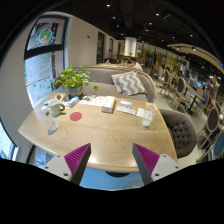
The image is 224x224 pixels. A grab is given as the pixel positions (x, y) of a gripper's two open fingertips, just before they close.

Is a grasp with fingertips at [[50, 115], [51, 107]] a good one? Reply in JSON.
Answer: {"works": false, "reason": "slips"}

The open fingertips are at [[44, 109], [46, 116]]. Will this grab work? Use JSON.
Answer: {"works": true}

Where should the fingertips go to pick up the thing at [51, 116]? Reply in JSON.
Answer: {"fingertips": [[41, 116], [51, 109]]}

